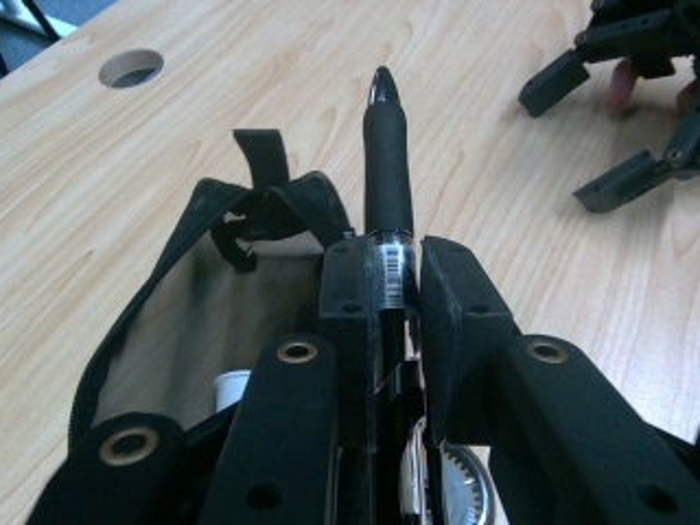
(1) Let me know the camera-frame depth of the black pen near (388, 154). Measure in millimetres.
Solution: 129 millimeters
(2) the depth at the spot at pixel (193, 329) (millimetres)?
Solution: 235 millimeters
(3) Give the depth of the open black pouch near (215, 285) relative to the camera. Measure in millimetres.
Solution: 249 millimeters
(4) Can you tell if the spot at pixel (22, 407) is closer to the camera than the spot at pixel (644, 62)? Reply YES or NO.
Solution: YES
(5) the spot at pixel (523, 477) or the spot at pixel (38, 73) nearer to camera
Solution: the spot at pixel (523, 477)
